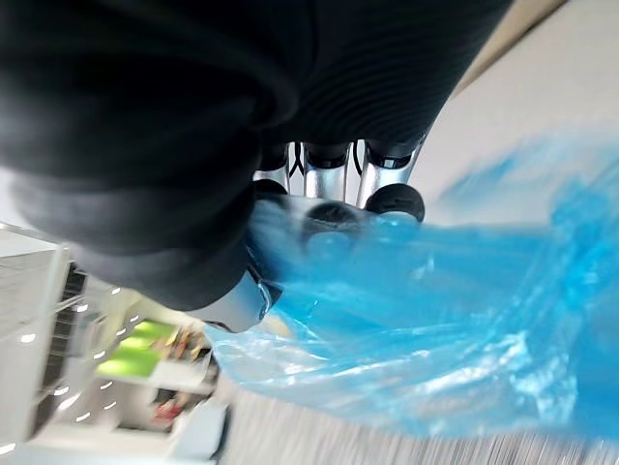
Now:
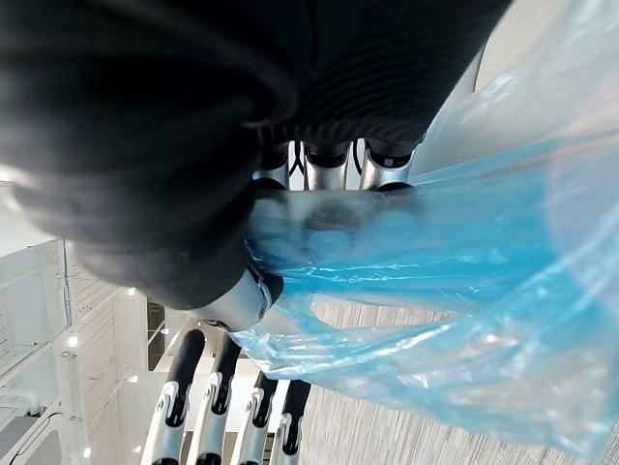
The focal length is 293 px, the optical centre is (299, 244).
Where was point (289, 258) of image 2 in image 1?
moved
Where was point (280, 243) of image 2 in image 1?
moved
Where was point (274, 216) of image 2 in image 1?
moved
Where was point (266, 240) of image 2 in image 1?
moved
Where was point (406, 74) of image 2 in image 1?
on the gripper
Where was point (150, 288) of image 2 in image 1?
on the gripper
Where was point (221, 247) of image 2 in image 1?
on the gripper
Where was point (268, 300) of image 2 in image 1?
on the gripper
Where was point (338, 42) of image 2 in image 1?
on the gripper
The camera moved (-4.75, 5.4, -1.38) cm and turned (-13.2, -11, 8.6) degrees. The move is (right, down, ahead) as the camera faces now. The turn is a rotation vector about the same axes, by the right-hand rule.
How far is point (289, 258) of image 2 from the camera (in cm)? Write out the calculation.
Match in image 1: it moved, so can't triangulate
Depth ~ 10.4 cm
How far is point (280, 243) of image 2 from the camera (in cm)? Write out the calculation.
Match in image 1: it moved, so can't triangulate
Depth ~ 10.2 cm
